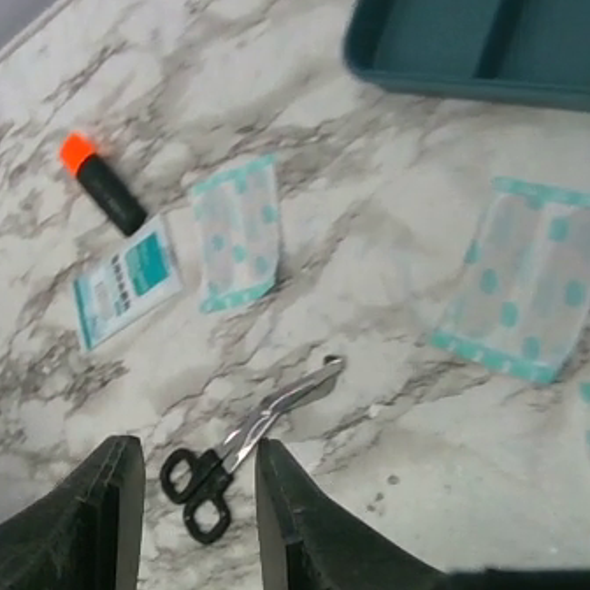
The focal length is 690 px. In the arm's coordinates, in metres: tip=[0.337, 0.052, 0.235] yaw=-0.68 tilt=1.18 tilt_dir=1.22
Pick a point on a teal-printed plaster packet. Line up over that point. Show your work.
Teal-printed plaster packet: at (539, 253)
Spot straight below the gripper: (511, 474)
Error right in the picture ≈ 0.024 m
Error up in the picture ≈ 0.101 m
Picture right, in the arm's axes = (cos(yaw), sin(yaw)) = (cos(-0.68), sin(-0.68)) = (0.778, -0.629)
Picture up, in the arm's axes = (-sin(yaw), cos(yaw)) = (0.629, 0.778)
Move = error right * picture right + error up * picture up = 0.024 * (0.778, -0.629) + 0.101 * (0.629, 0.778) = (0.082, 0.063) m
New position = tip + move = (0.337, 0.052) + (0.082, 0.063) = (0.419, 0.115) m
Length of the move = sqrt(0.082^2 + 0.063^2) = 0.103 m
Lined up already (within 0.02 m)? 0.103 >= 0.02, so no
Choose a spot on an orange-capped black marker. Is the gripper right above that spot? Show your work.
Orange-capped black marker: at (83, 160)
Spot straight below the gripper: (511, 474)
Error right in the picture ≈ -0.277 m
Error up in the picture ≈ 0.242 m
Picture right, in the arm's axes = (cos(yaw), sin(yaw)) = (cos(-0.68), sin(-0.68)) = (0.778, -0.629)
Picture up, in the arm's axes = (-sin(yaw), cos(yaw)) = (0.629, 0.778)
Move = error right * picture right + error up * picture up = -0.277 * (0.778, -0.629) + 0.242 * (0.629, 0.778) = (-0.063, 0.363) m
New position = tip + move = (0.337, 0.052) + (-0.063, 0.363) = (0.274, 0.415) m
Length of the move = sqrt((-0.063)^2 + 0.363^2) = 0.368 m
Lined up (within 0.02 m)? 0.368 >= 0.02, so no
